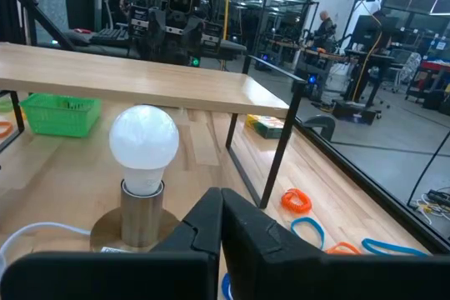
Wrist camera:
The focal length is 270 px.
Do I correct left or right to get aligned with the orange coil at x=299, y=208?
right

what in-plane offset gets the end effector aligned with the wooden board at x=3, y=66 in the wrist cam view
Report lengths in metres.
0.230 left, 0.040 up

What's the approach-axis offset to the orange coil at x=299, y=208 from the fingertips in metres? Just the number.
0.234

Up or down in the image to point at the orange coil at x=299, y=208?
down

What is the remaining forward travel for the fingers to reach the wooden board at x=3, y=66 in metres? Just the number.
0.219

